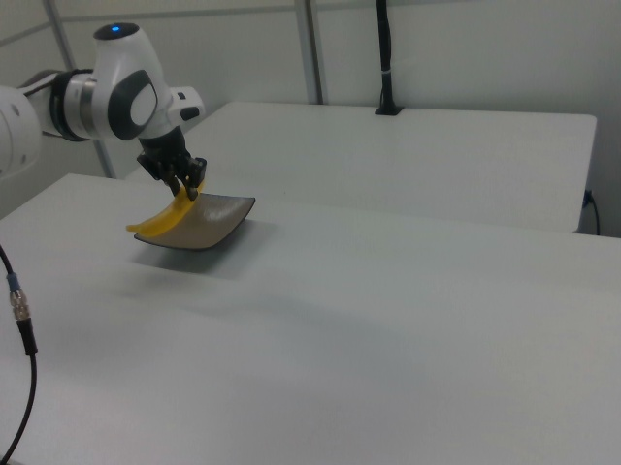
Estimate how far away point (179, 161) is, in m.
1.063
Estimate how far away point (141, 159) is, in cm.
109.9
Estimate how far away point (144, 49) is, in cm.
89.7
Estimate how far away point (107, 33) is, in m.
0.880
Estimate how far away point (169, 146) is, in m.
1.023
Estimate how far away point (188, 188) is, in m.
1.118
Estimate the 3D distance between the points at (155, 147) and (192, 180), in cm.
10.3
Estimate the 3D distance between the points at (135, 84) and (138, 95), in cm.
1.7
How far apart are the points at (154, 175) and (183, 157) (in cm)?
10.1
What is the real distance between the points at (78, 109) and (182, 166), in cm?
24.8
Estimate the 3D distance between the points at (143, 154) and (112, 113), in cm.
25.7
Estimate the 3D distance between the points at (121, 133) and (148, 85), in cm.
8.6
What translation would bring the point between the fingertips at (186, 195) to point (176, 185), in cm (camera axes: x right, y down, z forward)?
-1.9, -1.8, -0.7
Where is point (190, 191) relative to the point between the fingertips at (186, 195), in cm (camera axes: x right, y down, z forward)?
1.4, -0.5, -3.2
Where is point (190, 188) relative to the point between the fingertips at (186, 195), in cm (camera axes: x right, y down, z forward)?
1.5, -1.1, -3.5
